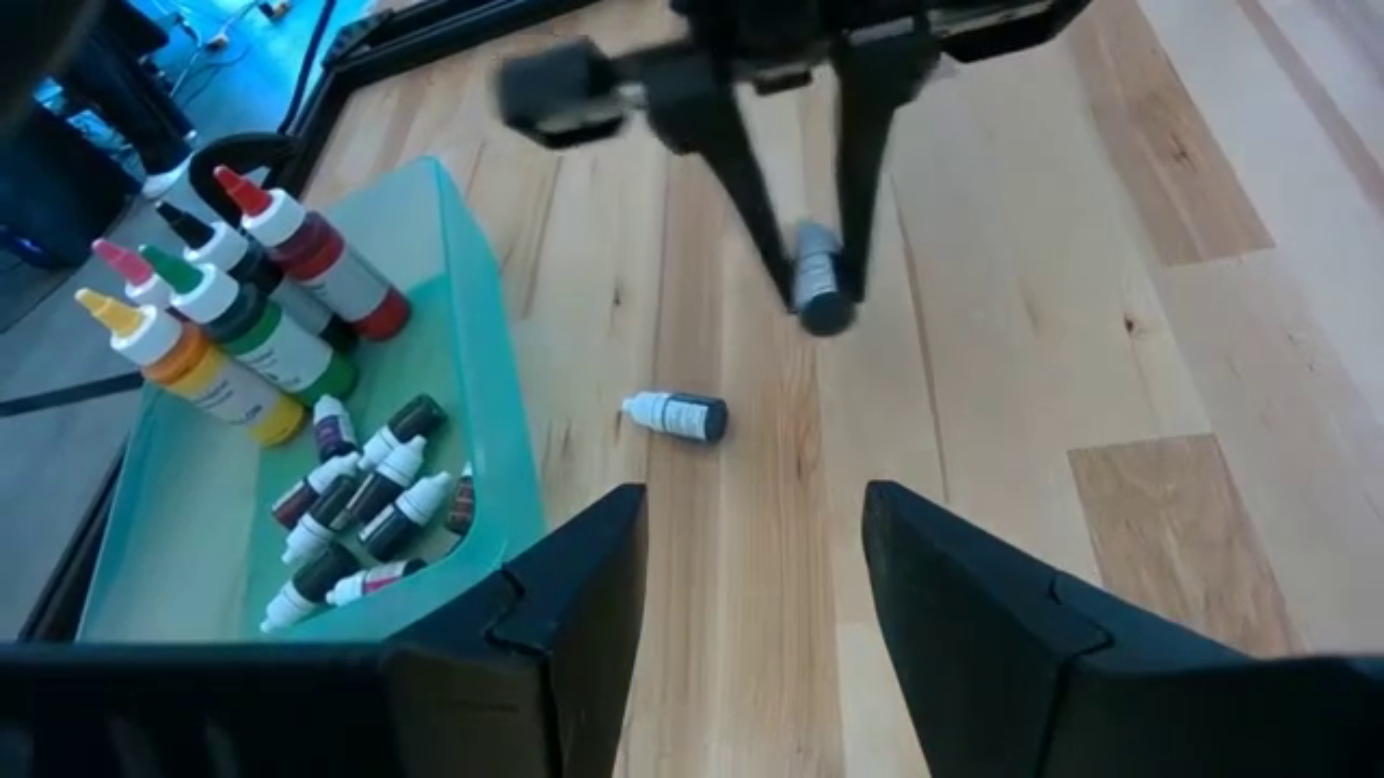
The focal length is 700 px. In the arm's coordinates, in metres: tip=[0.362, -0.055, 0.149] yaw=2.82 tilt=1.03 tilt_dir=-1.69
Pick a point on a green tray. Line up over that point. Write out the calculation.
Green tray: pixel (189, 575)
Going straight down, the gripper lands at: (876, 730)
Error right in the picture ~ -0.322 m
Error up in the picture ~ 0.086 m
Picture right, in the arm's axes = (cos(yaw), sin(yaw)) = (cos(2.82), sin(2.82)) = (-0.949, 0.316)
Picture up, in the arm's axes = (-sin(yaw), cos(yaw)) = (-0.316, -0.949)
Move = error right * picture right + error up * picture up = -0.322 * (-0.949, 0.316) + 0.086 * (-0.316, -0.949) = (0.278, -0.183) m
Goal = tip + move = (0.362, -0.055) + (0.278, -0.183) = (0.640, -0.238) m
Length of the move = sqrt(0.278**2 + (-0.183)**2) = 0.333 m
Already lined up (within 0.02 m)? 0.333 >= 0.02, so no
